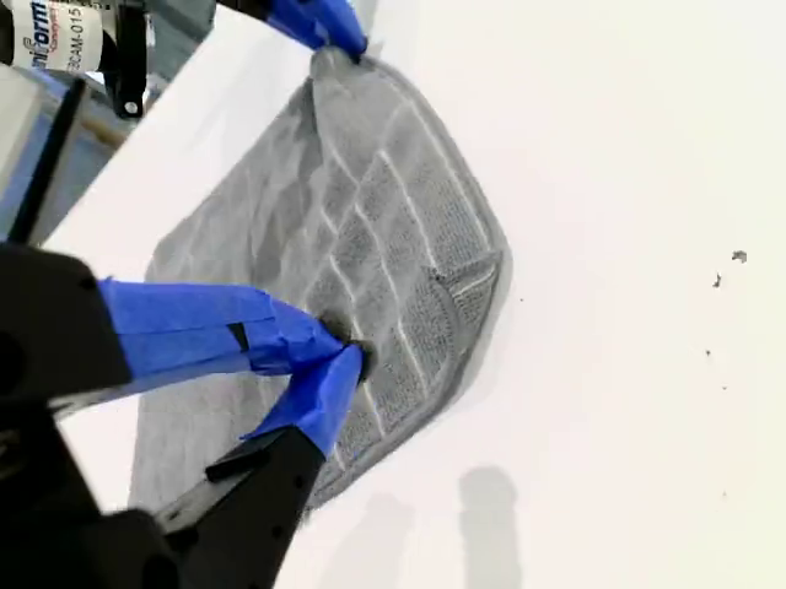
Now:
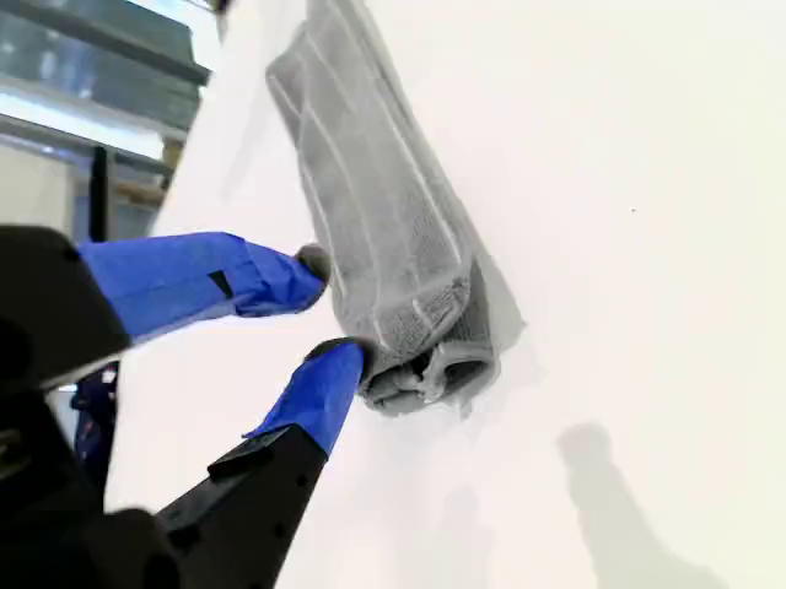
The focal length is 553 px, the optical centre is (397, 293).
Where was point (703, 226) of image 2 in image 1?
[567, 310]
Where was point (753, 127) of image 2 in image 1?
[634, 227]
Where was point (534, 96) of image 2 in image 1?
[457, 136]
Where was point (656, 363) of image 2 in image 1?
[496, 432]
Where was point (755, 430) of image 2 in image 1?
[564, 521]
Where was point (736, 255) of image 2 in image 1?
[588, 347]
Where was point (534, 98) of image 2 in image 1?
[456, 138]
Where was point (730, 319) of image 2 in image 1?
[568, 407]
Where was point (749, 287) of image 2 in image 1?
[592, 381]
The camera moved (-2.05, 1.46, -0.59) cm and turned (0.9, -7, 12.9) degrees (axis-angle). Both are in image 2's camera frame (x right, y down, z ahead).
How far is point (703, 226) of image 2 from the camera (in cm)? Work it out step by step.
In image 1: (567, 310)
Lens distortion: small
Corrected for the turn = (567, 310) rotated by (-0.9, 7, -12.9) degrees = (644, 272)
Disparity in x = 644 - 703 = -59 px
Pixels from centre = 644 - 397 = 247 px
Depth = (focal length · move right - pixels from centre · move ahead) / disparity = (553 · (-2.05) - 247 · (-0.59)) / (-59) = (-1133.65 - (-145.73)) / (-59) = -987.92 / (-59) = 16.7 cm
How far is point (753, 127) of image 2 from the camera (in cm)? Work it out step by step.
In image 1: (634, 227)
Lens distortion: small
Corrected for the turn = (634, 227) rotated by (-0.9, 7, -12.9) degrees = (696, 170)
Disparity in x = 696 - 753 = -57 px
Pixels from centre = 696 - 397 = 299 px
Depth = (focal length · move right - pixels from centre · move ahead) / disparity = (553 · (-2.05) - 299 · (-0.59)) / (-57) = (-1133.65 - (-176.41)) / (-57) = -957.24 / (-57) = 16.8 cm
